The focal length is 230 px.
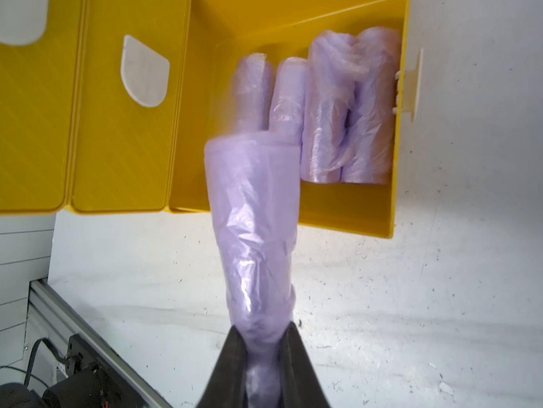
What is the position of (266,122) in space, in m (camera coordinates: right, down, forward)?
(-0.005, -0.070, 0.215)

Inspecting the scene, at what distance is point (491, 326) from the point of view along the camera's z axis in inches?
6.59

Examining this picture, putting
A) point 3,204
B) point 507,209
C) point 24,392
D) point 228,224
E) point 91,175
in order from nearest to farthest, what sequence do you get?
point 228,224 < point 3,204 < point 91,175 < point 507,209 < point 24,392

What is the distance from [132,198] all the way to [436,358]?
25.4cm

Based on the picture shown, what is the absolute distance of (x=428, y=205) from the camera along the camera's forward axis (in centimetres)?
18.5

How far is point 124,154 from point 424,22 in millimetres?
251

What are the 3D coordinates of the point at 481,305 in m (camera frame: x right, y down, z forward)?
(0.148, 0.067, 0.170)

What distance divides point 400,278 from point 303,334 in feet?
0.327

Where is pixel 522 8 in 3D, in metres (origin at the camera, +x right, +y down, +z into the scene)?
(0.173, -0.126, 0.166)

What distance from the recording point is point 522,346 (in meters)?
0.160

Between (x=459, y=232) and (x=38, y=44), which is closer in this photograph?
(x=38, y=44)

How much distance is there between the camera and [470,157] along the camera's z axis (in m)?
0.175

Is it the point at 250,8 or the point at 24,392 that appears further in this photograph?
the point at 24,392

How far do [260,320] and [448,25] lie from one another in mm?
242

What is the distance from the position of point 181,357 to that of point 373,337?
23.6cm

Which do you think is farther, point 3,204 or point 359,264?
point 359,264

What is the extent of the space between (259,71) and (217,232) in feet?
0.580

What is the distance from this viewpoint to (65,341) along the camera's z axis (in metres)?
0.420

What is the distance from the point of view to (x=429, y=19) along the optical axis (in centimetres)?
19.0

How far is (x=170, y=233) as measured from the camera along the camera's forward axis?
0.311m

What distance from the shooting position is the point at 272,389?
0.206 feet

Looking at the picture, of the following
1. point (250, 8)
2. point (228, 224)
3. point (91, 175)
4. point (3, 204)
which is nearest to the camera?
point (228, 224)

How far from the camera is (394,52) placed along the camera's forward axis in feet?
0.551
